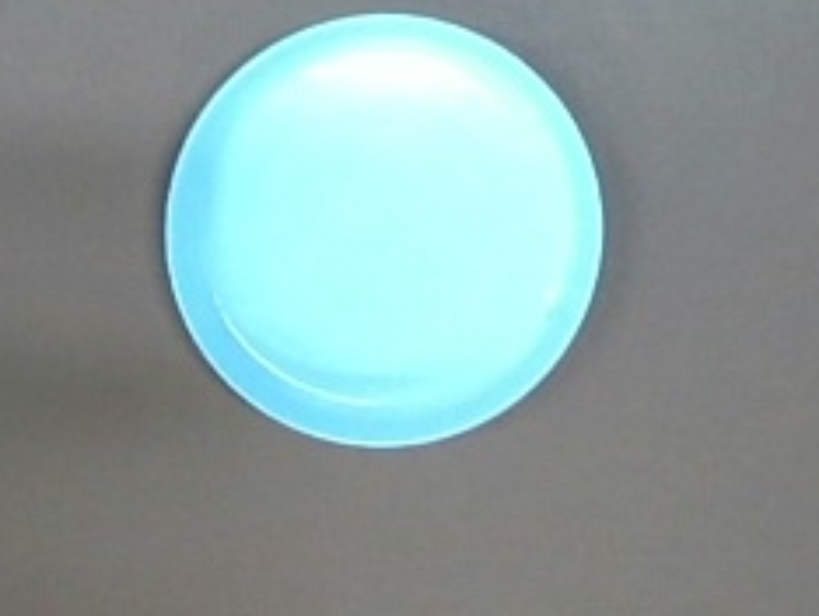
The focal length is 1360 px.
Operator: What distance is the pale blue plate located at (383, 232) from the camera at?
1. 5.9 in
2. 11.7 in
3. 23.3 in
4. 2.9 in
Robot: 3
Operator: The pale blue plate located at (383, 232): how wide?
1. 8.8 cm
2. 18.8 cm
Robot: 2
